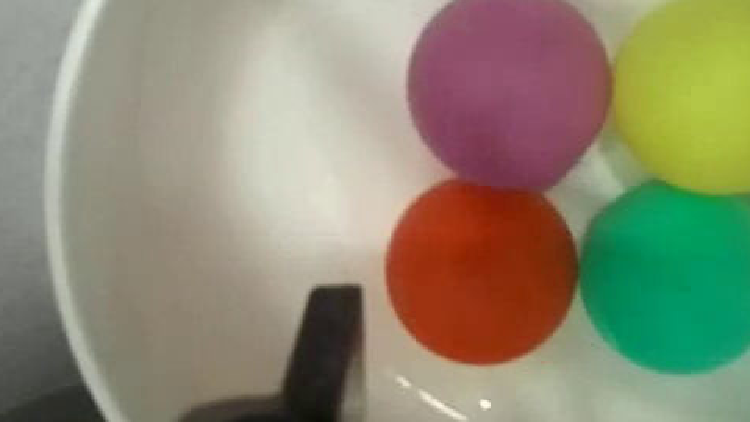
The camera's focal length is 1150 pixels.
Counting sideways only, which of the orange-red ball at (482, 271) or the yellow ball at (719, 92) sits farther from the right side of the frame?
the orange-red ball

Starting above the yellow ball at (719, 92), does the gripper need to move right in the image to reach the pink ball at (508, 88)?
no

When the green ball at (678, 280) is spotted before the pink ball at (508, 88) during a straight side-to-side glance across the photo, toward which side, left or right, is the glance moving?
left

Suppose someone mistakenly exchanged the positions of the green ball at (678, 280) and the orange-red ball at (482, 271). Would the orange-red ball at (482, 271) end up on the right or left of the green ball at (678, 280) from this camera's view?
right

